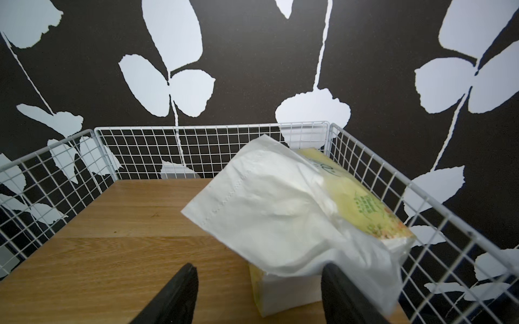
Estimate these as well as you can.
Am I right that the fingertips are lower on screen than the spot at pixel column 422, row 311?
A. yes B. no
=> B. no
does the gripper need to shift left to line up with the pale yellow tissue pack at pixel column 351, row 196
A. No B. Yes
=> A. No
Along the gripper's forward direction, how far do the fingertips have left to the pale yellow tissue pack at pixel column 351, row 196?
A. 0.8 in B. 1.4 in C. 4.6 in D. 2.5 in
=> B. 1.4 in
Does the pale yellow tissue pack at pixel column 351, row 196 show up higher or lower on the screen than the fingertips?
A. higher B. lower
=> A. higher
